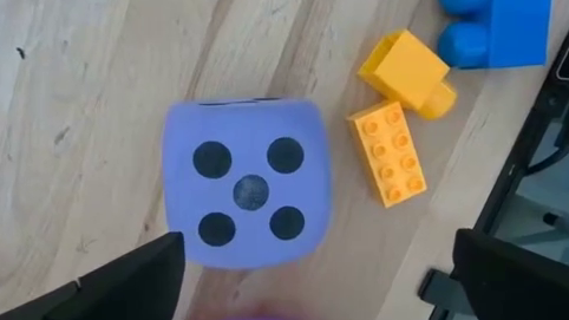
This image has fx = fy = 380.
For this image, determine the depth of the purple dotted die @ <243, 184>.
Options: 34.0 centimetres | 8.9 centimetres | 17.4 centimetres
17.4 centimetres
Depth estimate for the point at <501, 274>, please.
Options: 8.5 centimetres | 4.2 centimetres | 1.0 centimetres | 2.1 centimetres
8.5 centimetres
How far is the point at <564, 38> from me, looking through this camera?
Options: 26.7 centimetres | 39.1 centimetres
26.7 centimetres
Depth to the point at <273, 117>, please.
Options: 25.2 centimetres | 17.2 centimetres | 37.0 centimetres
17.2 centimetres
